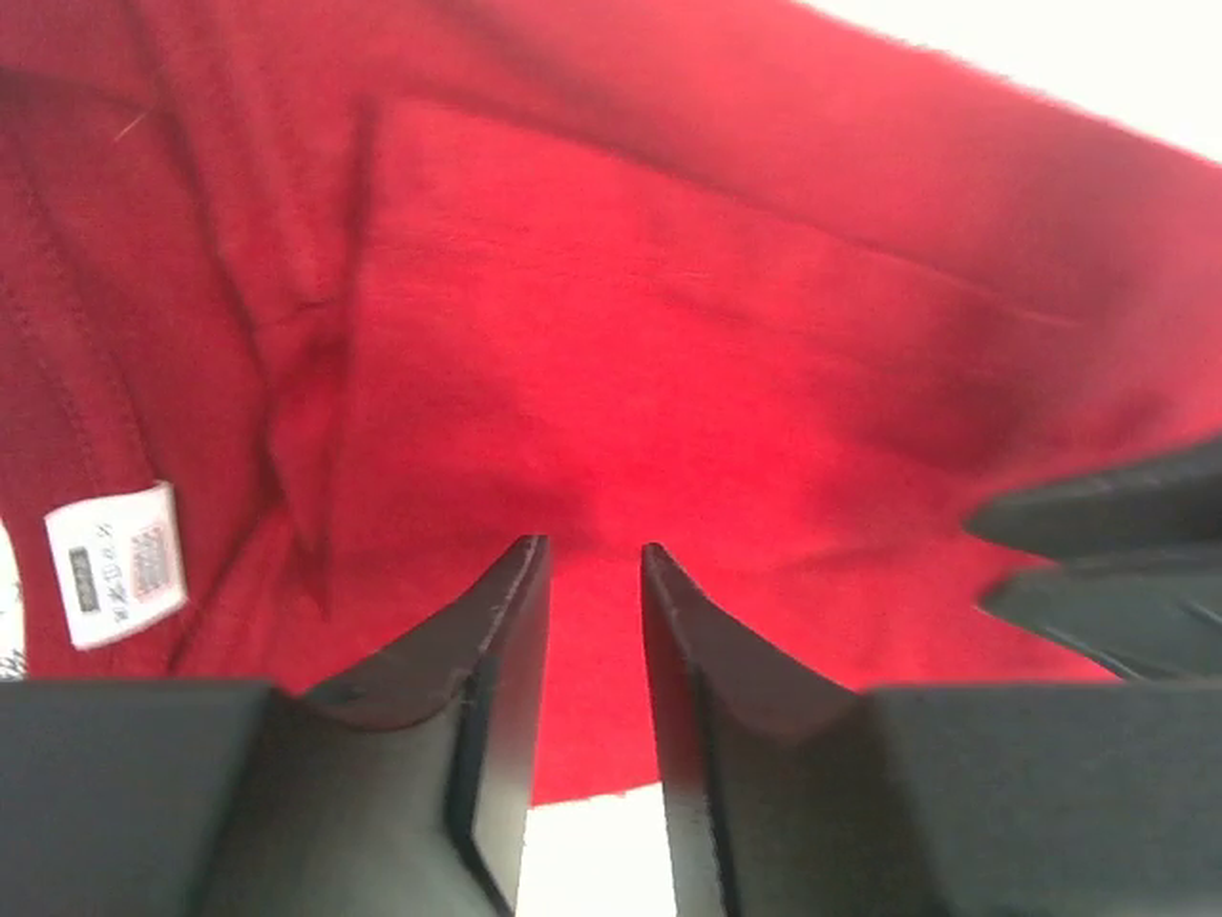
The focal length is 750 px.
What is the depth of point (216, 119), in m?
0.119
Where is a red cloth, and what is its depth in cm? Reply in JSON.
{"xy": [426, 281], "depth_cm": 13.6}
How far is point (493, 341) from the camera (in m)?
0.145
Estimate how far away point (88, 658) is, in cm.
14.9
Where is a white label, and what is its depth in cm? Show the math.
Location: (117, 553)
Edge pixels: (106, 497), (136, 632)
Size in pixels = sqrt((136 - 106)^2 + (632 - 497)^2) = 138 px
Real size: about 2.7 cm
Depth = focal length * real size / size in pixels = 750 * 2.7 / 138 = 14.7 cm
